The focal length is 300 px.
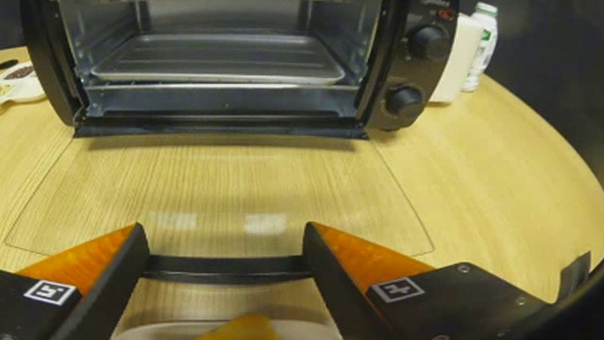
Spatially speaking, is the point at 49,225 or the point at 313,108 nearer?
the point at 49,225

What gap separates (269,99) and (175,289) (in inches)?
7.72

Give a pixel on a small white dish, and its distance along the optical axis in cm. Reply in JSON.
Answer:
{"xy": [12, 83], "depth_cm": 28.3}

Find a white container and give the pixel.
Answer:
(454, 59)

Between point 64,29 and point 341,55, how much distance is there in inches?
10.58

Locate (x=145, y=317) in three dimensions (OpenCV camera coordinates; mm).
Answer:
(-86, 112, 148)

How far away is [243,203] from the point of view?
23.1 cm

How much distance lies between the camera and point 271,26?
371 millimetres

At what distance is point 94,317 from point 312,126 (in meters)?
0.24

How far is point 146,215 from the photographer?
0.20m

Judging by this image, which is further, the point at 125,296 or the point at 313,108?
the point at 313,108

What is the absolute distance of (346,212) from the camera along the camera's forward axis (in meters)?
0.24

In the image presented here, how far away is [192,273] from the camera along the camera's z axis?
0.15 m

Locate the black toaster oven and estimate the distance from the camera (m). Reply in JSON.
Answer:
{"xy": [237, 51], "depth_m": 0.295}

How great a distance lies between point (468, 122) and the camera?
369 millimetres

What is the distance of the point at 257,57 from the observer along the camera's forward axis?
28.6cm

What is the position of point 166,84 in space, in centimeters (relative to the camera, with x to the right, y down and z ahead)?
(-11.6, -8.3, 23.2)

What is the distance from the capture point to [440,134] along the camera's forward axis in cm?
33.6

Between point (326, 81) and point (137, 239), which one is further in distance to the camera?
point (326, 81)

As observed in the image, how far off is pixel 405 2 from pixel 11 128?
44.5cm
